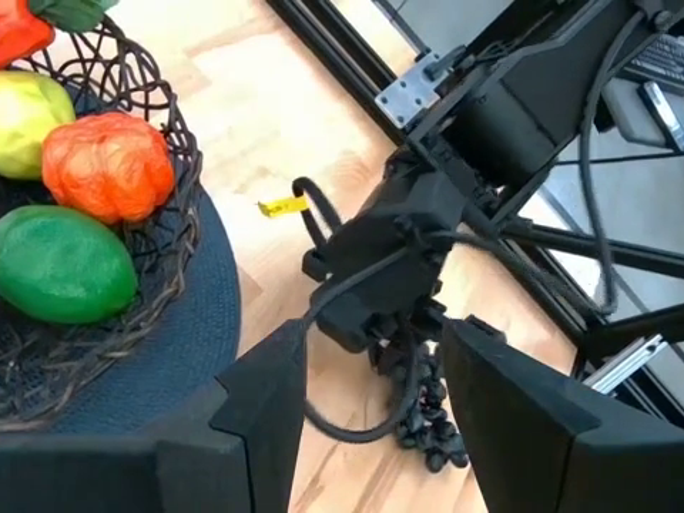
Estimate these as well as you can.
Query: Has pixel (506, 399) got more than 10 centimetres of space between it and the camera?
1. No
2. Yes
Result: 1. No
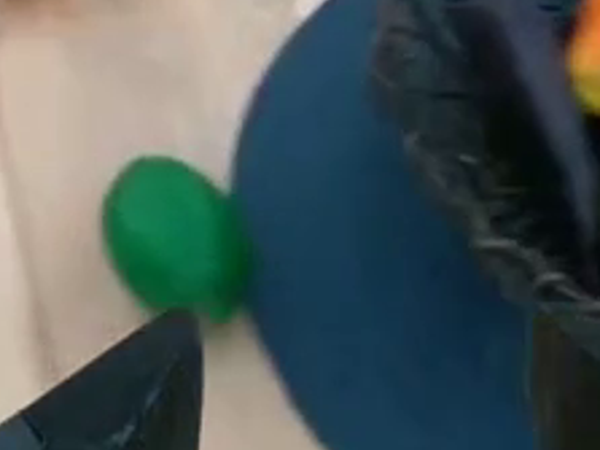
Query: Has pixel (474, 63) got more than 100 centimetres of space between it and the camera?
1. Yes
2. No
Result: 2. No
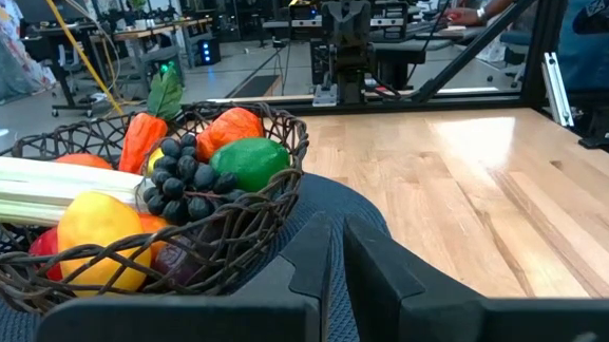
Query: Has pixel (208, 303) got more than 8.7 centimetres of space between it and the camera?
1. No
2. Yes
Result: 1. No
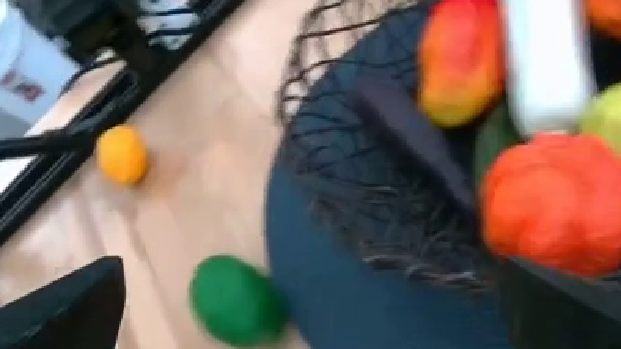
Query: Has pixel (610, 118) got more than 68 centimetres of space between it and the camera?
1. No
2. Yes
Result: 1. No
